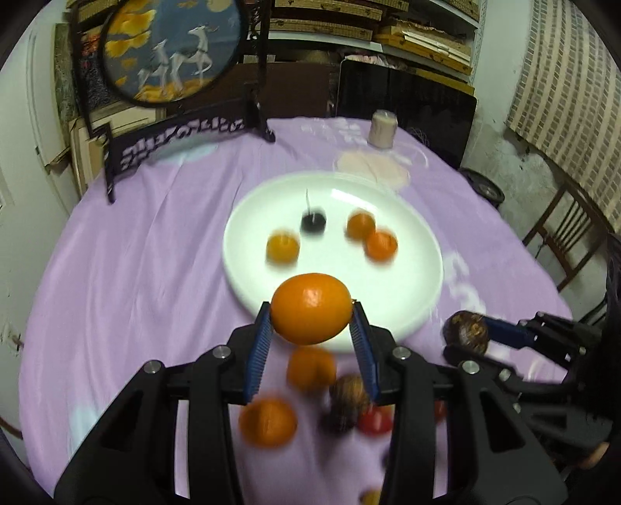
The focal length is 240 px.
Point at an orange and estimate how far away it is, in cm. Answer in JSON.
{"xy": [311, 305], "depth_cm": 10.1}
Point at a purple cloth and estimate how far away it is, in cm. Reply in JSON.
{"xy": [134, 286], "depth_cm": 22.0}
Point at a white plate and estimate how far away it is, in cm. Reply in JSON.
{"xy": [398, 295], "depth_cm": 25.1}
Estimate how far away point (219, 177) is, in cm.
38.8
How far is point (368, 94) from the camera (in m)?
1.012
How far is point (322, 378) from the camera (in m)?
0.164
